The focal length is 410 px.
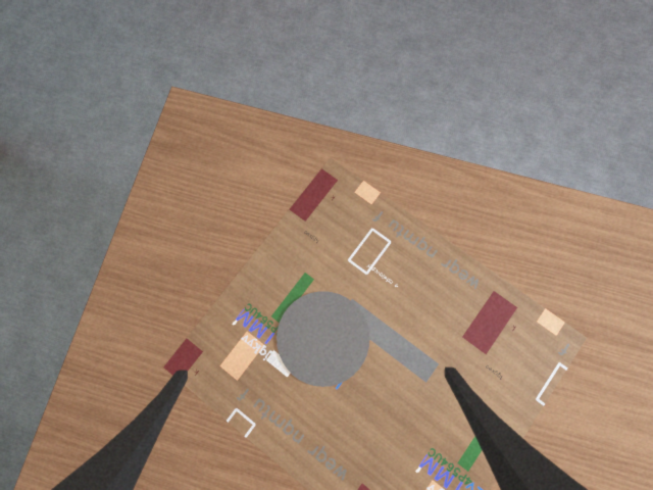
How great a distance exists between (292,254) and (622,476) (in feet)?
1.341

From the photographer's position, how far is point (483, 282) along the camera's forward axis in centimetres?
46.0

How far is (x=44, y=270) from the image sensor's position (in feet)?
4.699

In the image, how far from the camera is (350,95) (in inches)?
60.25

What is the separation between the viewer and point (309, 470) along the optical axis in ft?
1.403

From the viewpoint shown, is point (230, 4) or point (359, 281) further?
point (230, 4)

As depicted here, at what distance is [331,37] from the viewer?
62.16 inches

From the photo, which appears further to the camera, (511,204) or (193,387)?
(511,204)

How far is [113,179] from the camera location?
1.490 meters

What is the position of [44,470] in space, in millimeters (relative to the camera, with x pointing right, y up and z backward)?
(-295, -236, -435)

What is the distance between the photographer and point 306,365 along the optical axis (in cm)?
44.4

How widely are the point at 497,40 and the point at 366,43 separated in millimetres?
490

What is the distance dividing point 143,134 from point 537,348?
1493 millimetres

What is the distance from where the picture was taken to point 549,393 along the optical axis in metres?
0.436

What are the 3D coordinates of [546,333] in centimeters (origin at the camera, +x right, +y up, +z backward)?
(23.8, -9.5, -44.8)

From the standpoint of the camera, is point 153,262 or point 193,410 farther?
point 153,262

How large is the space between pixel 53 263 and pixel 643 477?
163.1 cm

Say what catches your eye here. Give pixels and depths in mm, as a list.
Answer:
- coaster [322,339]: 449 mm
